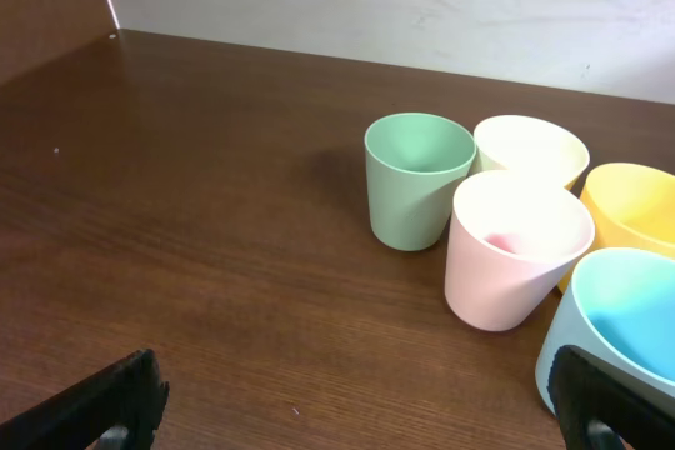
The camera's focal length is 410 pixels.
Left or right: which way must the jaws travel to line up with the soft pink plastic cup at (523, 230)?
Right, no doubt.

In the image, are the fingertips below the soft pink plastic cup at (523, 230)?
Yes.

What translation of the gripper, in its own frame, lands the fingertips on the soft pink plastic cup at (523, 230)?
In gripper coordinates, the offset from the fingertips to the soft pink plastic cup at (523, 230) is 0.108 meters to the right, 0.049 meters down and 0.171 meters forward.

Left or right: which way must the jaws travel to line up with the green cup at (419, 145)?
Right, no doubt.

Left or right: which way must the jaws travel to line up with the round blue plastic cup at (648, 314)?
Right, no doubt.

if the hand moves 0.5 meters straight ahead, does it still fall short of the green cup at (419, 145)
No.

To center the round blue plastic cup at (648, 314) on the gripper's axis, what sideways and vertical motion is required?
It's 0.157 meters to the right and 0.068 meters down in the gripper's frame.

